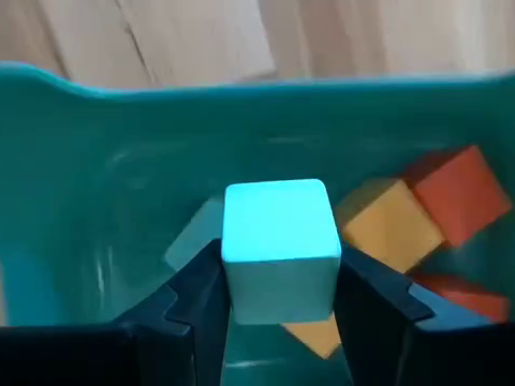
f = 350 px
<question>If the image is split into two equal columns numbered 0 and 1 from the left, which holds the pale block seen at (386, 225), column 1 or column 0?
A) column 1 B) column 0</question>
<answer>A) column 1</answer>
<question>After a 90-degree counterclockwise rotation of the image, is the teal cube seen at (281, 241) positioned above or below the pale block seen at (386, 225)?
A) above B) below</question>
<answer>B) below</answer>
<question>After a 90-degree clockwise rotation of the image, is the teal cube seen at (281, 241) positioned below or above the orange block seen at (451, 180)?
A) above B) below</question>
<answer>A) above</answer>
